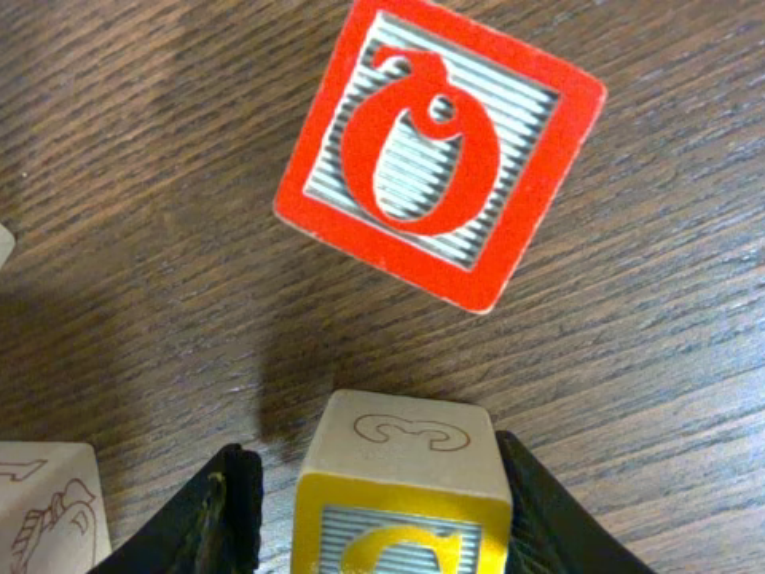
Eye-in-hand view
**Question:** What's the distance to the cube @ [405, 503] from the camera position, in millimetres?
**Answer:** That's 70 mm.

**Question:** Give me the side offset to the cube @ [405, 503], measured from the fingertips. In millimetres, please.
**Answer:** My estimate is 8 mm to the right.

